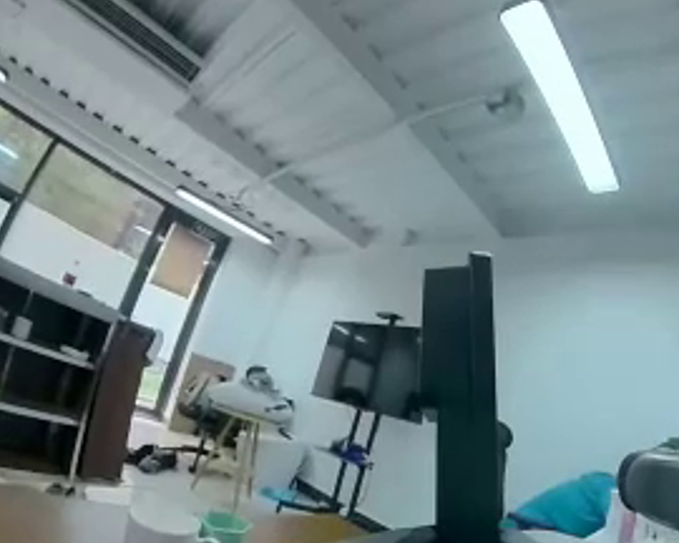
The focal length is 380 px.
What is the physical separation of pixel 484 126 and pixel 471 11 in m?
0.83

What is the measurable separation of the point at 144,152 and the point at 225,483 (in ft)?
11.81

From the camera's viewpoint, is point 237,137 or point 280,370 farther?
point 280,370

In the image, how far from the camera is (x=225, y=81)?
10.158ft

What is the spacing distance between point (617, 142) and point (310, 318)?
399.7 cm

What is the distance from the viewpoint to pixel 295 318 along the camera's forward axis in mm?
5224

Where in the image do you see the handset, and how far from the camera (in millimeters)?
(458, 521), 88 millimeters

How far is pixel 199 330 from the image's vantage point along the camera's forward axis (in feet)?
16.13

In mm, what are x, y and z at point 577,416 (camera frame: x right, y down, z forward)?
(1667, 1049, 2222)

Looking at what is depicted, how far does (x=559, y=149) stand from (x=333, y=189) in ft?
7.54

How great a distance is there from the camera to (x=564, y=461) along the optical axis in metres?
2.16

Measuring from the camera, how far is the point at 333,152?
10.903 feet

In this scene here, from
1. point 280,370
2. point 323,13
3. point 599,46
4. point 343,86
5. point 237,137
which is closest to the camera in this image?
point 599,46

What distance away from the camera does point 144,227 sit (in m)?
4.77

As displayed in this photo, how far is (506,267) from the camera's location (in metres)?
3.21

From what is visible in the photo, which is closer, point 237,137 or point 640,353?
point 640,353

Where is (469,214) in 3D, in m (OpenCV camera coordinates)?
(1.144, -0.541, 3.319)

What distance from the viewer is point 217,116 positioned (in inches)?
141.50
